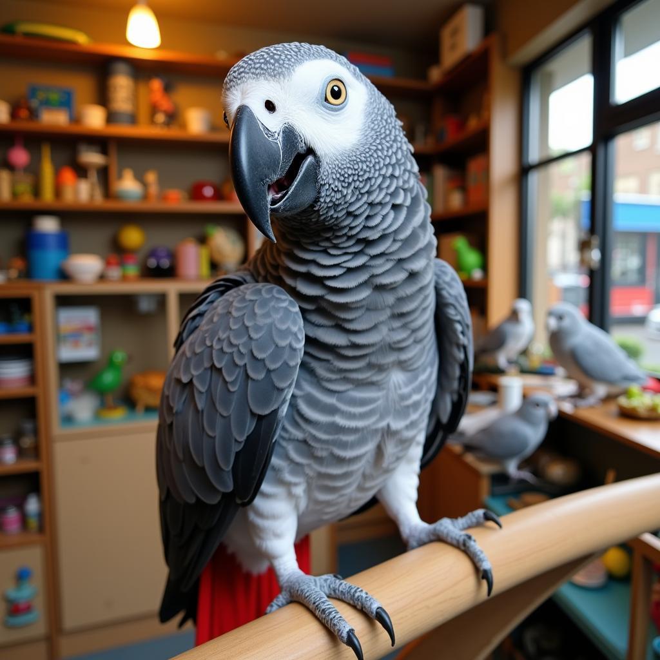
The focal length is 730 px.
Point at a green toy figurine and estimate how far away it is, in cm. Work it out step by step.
Pixel: (110, 385)
Edge pixels: (107, 418), (113, 350)
Size in the image = sqrt((113 - 107)**2 + (418 - 350)**2) = 68 px
True size ~ 17.9 cm
Depth = focal length * true size / size in the image = 730 * 17.9 / 68 = 192.2 cm
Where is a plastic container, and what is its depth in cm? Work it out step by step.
Pixel: (46, 253)
Edge pixels: (42, 279), (49, 231)
Size in the image = sqrt((49 - 42)**2 + (279 - 231)**2) = 49 px
True size ~ 12.5 cm
Depth = focal length * true size / size in the image = 730 * 12.5 / 49 = 186.2 cm
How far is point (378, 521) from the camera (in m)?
2.331
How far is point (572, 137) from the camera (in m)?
1.781
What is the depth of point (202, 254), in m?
2.010
